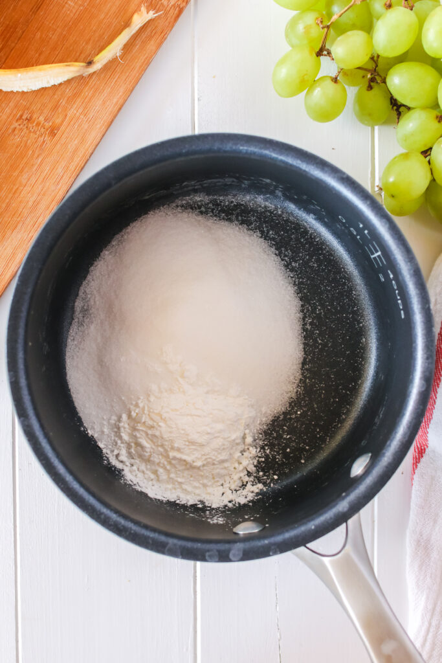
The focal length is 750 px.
distance from camera to the green grape located at (x=296, y=71) (centimetres)?
34.9
Report the longest visible dimension of the green grape located at (x=296, y=71). Report lengths in centimetres.
2.7
What would you say the width of the green grape located at (x=296, y=71) is (centimetres)?
1.9
Determine the physical width of the black saucepan. Report lengths in centimetres.
19.2
will need to grip the saucepan rim, how wide is it
Report lengths in centimetres.
17.8
